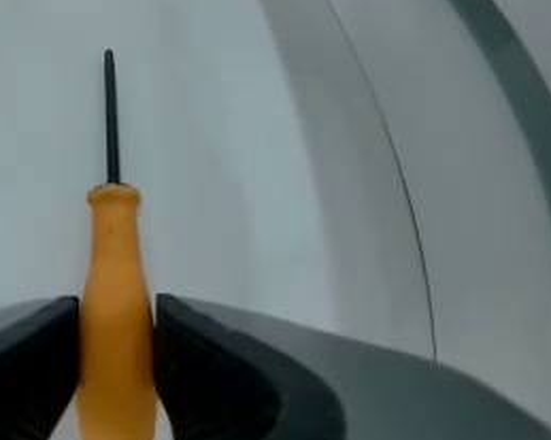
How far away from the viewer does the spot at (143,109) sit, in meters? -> about 0.136 meters
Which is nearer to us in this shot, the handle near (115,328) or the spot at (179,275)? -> the handle near (115,328)
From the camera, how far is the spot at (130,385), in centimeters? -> about 9.9 centimeters
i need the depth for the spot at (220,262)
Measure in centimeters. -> about 14.2 centimeters
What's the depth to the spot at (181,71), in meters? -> about 0.153 meters
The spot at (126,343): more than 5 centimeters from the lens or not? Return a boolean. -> true
